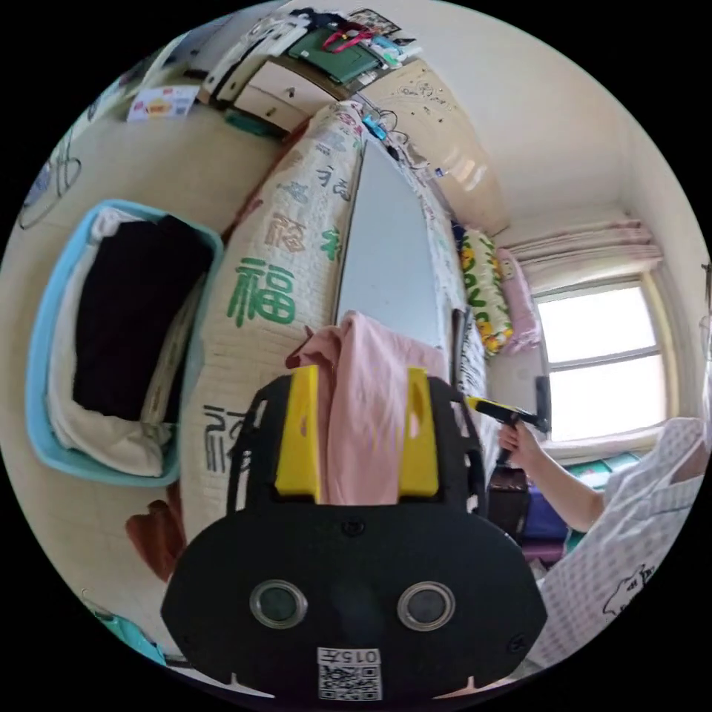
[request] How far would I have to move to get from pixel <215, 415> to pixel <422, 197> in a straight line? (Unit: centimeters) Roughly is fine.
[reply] 143
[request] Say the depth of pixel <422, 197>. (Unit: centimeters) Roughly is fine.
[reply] 99
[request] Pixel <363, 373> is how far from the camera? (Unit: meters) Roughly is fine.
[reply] 0.25
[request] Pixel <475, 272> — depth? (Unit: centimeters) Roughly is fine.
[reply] 132
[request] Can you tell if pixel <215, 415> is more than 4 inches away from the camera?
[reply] yes
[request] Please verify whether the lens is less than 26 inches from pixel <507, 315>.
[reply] no
